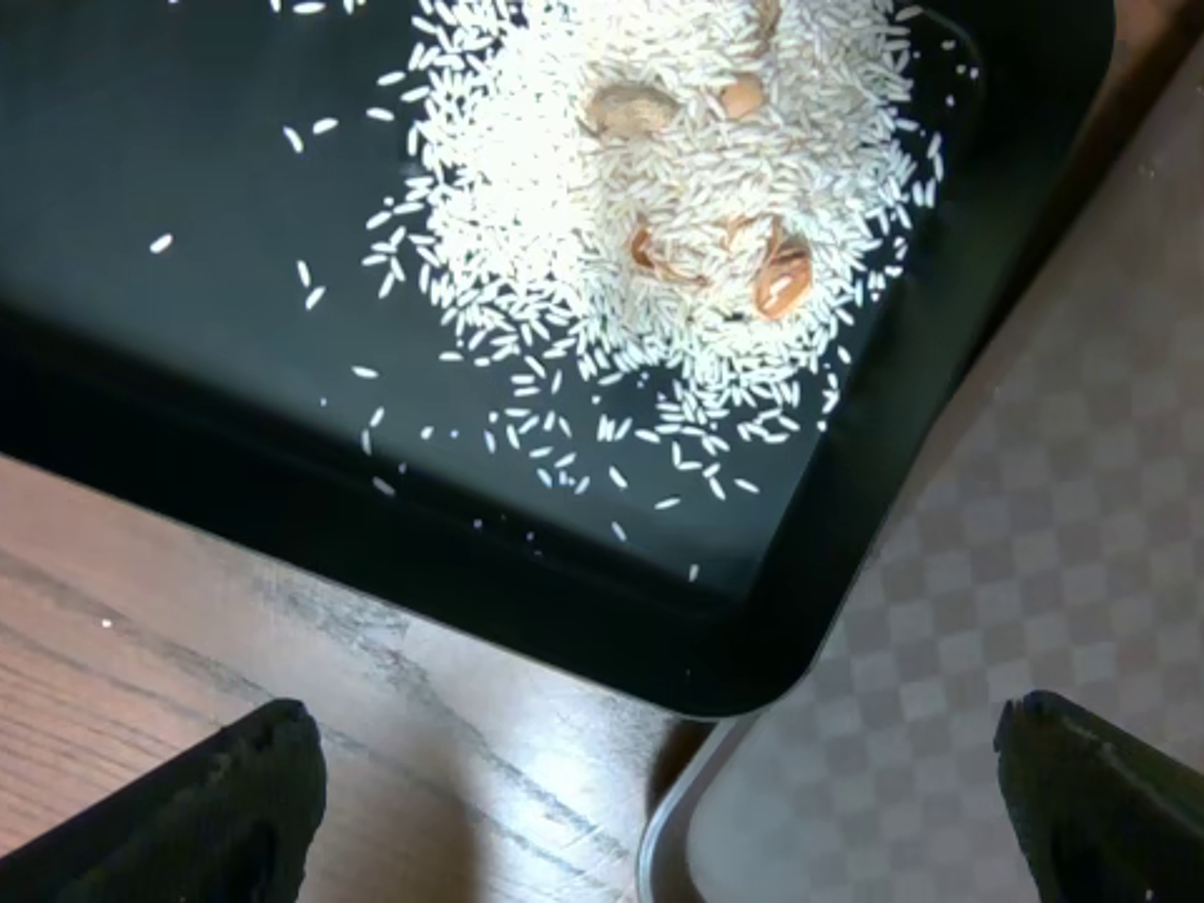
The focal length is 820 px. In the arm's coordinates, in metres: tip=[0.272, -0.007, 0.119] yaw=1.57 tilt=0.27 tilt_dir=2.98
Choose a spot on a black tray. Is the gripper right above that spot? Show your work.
Black tray: pixel (66, 124)
Spot straight below the gripper: (630, 492)
Offset right in the picture ≈ -0.138 m
Offset up in the picture ≈ 0.092 m
Picture right, in the arm's axes = (cos(yaw), sin(yaw)) = (cos(1.57), sin(1.57)) = (0.001, 1.000)
Picture up, in the arm's axes = (-sin(yaw), cos(yaw)) = (-1.000, 0.001)
Move = offset right × picture right + offset up × picture up = -0.138 × (0.001, 1.000) + 0.092 × (-1.000, 0.001) = (-0.092, -0.138) m
New position = tip + move = (0.272, -0.007) + (-0.092, -0.138) = (0.180, -0.145) m
Distance to move = √((-0.092)² + (-0.138)²) = 0.166 m
Lined up (within 0.02 m)? 0.166 ≥ 0.02, so no
